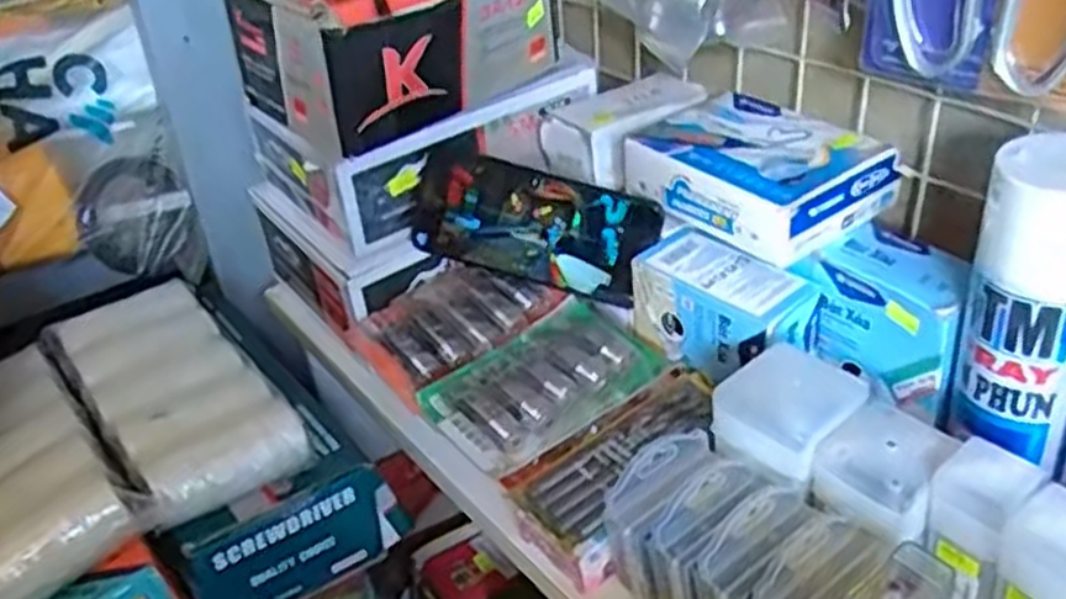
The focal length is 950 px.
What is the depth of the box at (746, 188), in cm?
61.3
